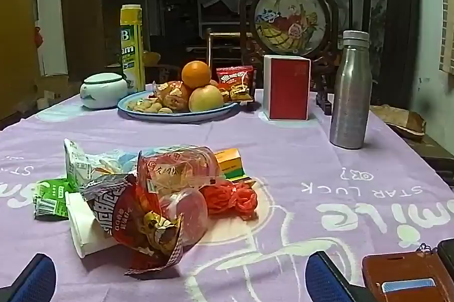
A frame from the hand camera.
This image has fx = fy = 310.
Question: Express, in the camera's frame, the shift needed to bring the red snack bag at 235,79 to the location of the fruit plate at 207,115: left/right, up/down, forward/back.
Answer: Left: 3.1in, down: 4.2in and back: 2.8in.

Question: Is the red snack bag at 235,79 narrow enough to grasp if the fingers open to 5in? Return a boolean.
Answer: True

